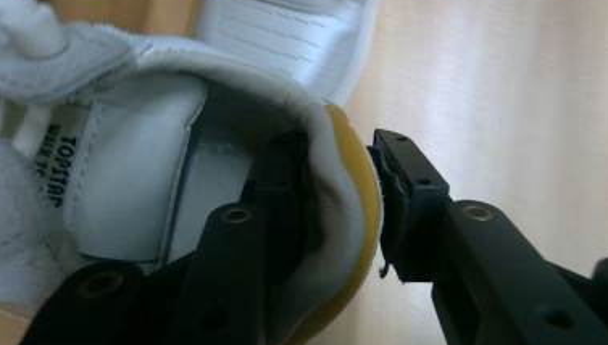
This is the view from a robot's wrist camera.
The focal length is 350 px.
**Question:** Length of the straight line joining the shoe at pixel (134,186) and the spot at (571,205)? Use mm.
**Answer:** Approximately 178 millimeters.

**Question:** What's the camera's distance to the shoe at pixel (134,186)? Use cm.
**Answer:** It's about 10.7 centimeters away.

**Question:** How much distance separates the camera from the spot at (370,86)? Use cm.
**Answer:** I'd say 16.3 centimeters.

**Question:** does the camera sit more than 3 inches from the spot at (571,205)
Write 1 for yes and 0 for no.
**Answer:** 1

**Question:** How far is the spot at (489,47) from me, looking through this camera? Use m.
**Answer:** 0.161 meters.

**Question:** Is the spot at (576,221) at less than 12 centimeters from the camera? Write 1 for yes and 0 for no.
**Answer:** 0

